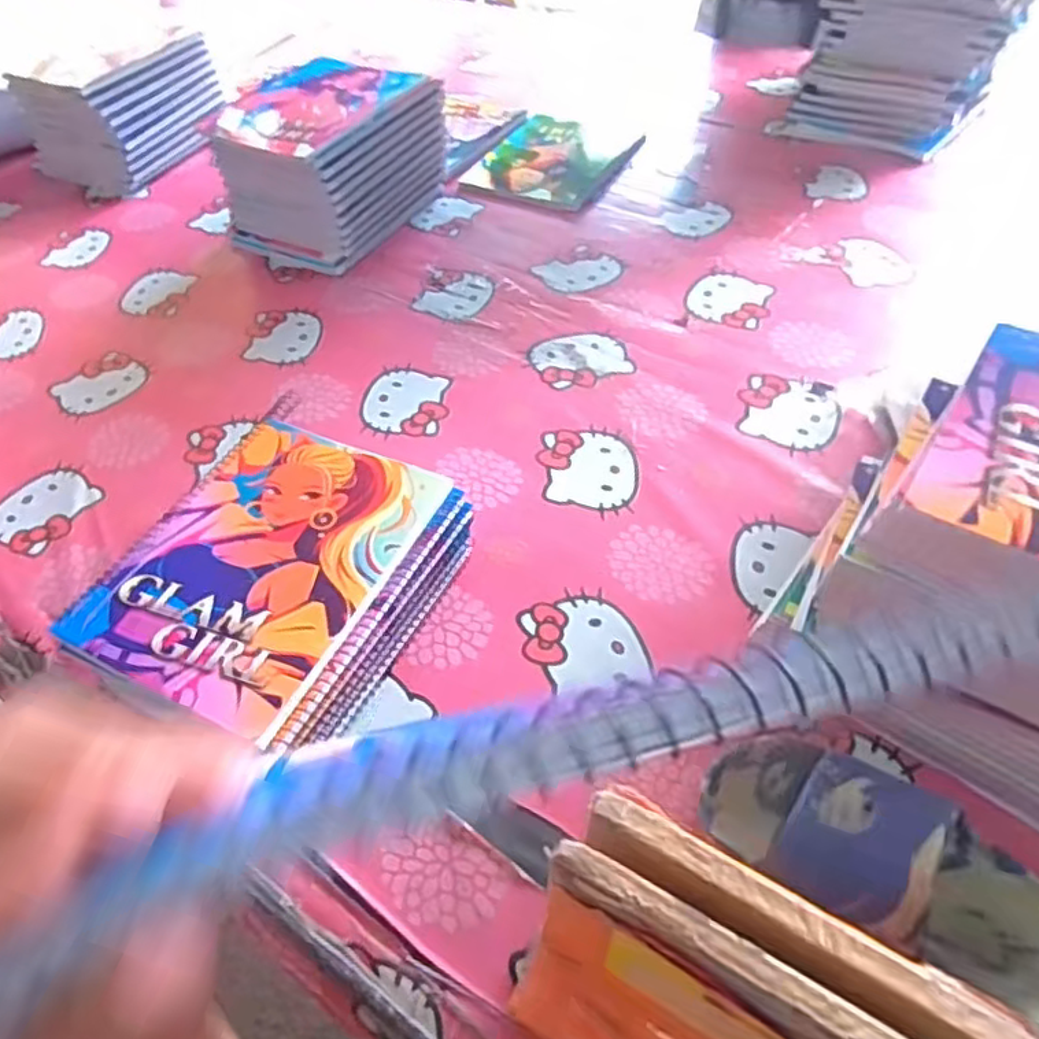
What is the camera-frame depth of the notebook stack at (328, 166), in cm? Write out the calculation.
Opposite edges: (210, 147), (447, 147)
True span across the line of sight: about 24.8 cm
Span in pixels = 447 - 210 = 237 px
Focal length: about 790 px
Distance = focal length * true span / span in pixels = 790 * 24.8 / 237 = 82.7 cm
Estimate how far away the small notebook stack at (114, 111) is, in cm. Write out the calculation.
Opposite edges: (32, 142), (221, 83)
True span across the line of sight: about 24.6 cm
Span in pixels = sqrt((221 - 32)^2 + (142 - 83)^2) = 198 px
Distance = focal length * true span / span in pixels = 790 * 24.6 / 198 = 98.2 cm
